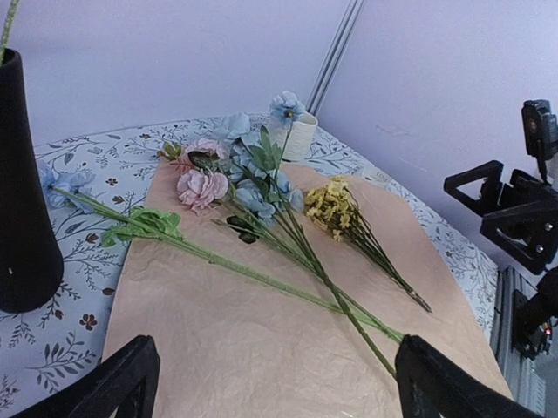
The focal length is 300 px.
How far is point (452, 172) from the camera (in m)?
0.67
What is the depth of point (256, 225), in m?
0.39
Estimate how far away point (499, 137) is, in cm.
56.1
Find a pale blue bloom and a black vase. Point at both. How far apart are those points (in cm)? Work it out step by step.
Pale blue bloom: pixel (285, 108), depth: about 47.1 cm
Black vase: pixel (31, 265), depth: about 18.0 cm
Difference in the image plane: about 29.7 cm
Depth difference = 47.1 - 18.0 = 29.1 cm
Total distance = sqrt(difference in the image plane^2 + depth difference^2) = sqrt(29.7^2 + 29.1^2) = 41.6 cm
